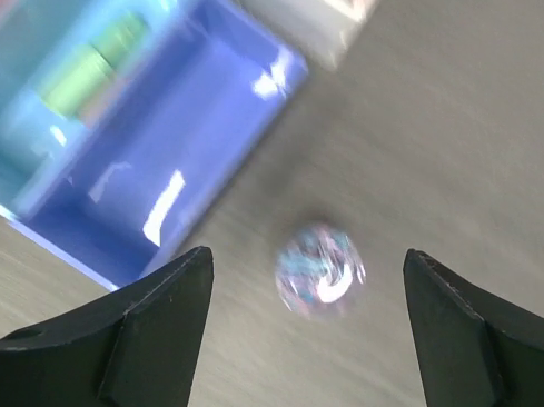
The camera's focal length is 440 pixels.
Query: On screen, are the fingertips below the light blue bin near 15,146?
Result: yes
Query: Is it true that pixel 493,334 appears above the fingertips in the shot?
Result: no
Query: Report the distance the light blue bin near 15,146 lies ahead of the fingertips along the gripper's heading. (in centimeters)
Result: 13.2 cm
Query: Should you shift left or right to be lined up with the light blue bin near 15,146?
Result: left
